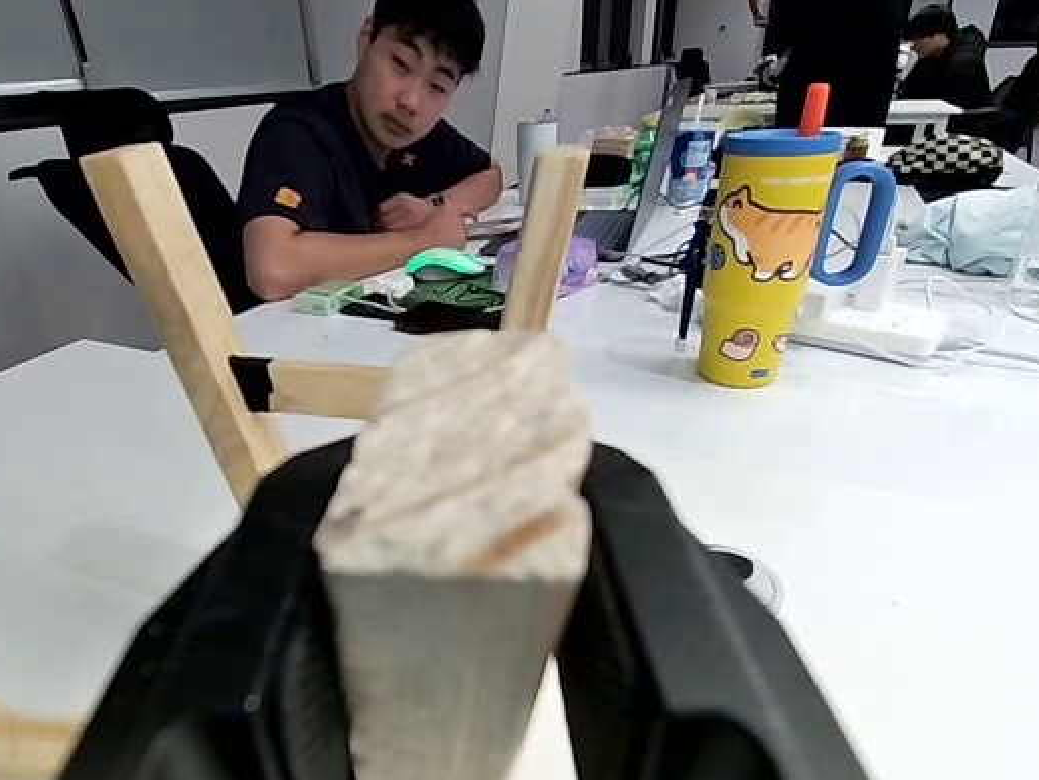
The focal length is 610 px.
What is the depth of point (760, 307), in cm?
51.8
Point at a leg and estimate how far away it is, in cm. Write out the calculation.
Pixel: (458, 498)
Opposite edges: (331, 604), (569, 609)
Size in the image = √((569 − 331)² + (609 − 604)²) = 238 px
True size ≈ 2.4 cm
Distance from the camera = focal length × true size ÷ size in the image = 610 × 2.4 ÷ 238 = 6.2 cm
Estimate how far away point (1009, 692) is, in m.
0.276
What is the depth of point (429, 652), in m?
0.065
